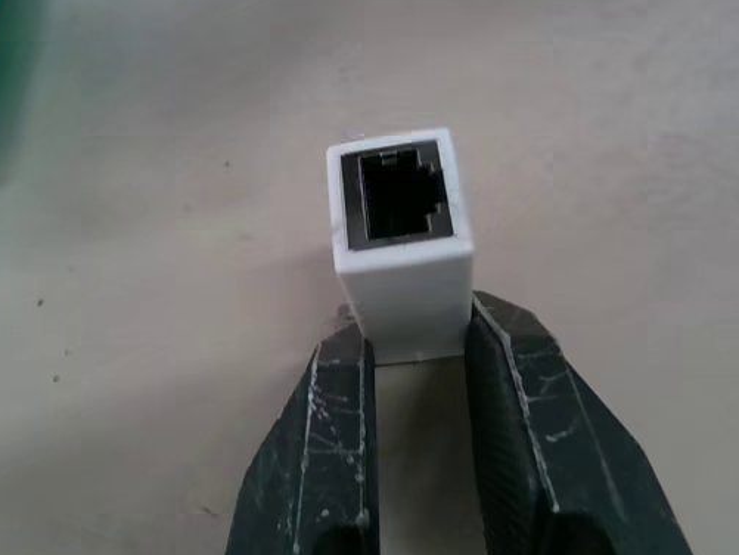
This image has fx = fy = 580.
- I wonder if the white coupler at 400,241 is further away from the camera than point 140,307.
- Nope
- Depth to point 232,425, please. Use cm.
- About 9.9 cm
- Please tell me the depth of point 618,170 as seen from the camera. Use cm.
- About 11.4 cm
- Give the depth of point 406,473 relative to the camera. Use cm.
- About 8.9 cm
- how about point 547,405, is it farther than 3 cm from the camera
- Yep
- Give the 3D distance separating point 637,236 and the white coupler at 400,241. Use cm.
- About 5.4 cm
